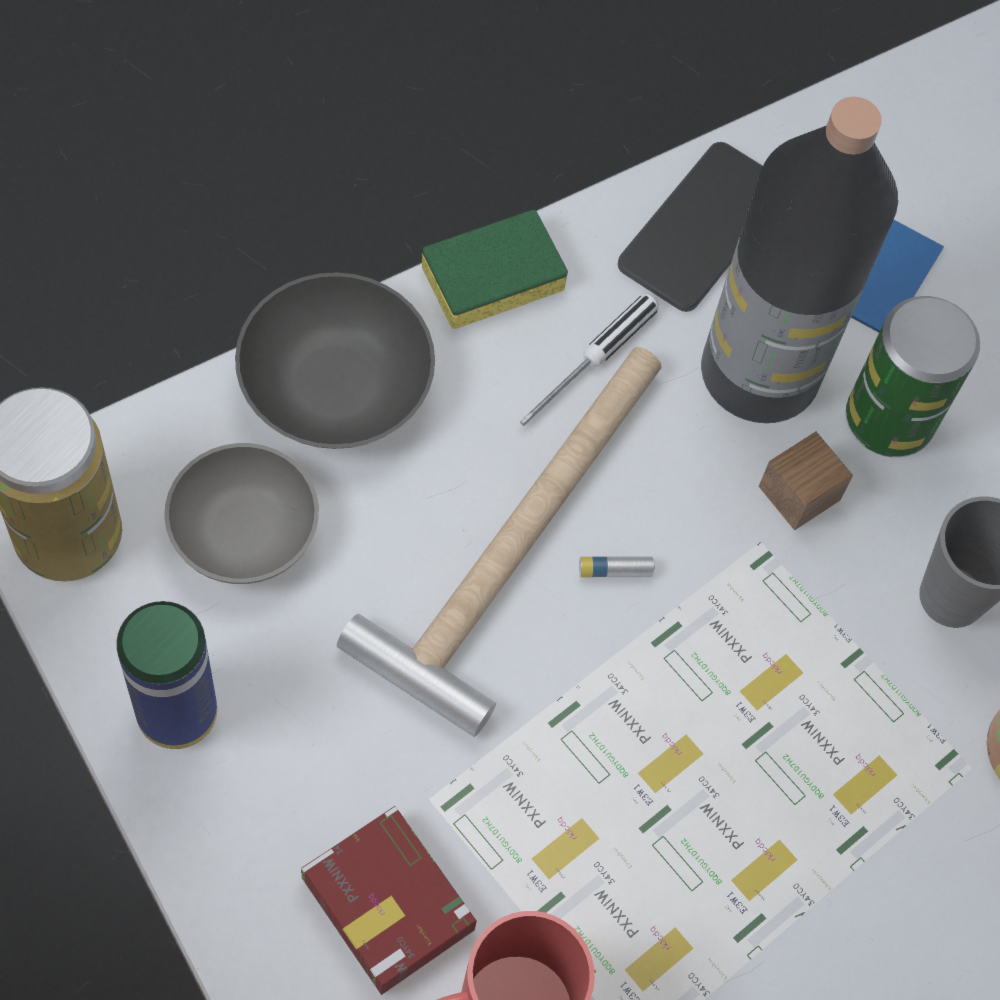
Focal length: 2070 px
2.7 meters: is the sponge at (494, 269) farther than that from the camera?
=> No.
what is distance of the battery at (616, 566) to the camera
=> Roughly 1.41 meters from the viewpoint.
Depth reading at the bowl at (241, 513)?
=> Roughly 1.42 meters from the viewpoint.
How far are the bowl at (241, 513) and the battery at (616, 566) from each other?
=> They're about 0.26 meters apart.
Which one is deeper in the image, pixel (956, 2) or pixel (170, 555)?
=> Pixel (956, 2) is the farther one.
